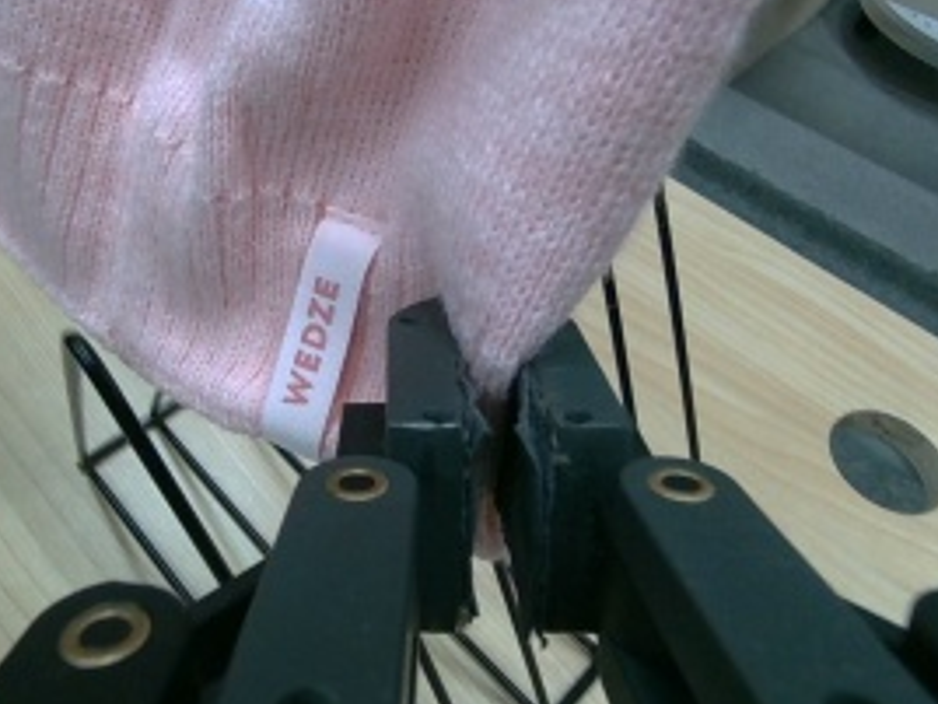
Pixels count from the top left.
Prompt: Teleop here, how wide is the white label so I can set the jaws?
Response: roughly 1.1 centimeters

Prompt: What's the camera depth reading for the white label?
Response: roughly 13.3 centimeters

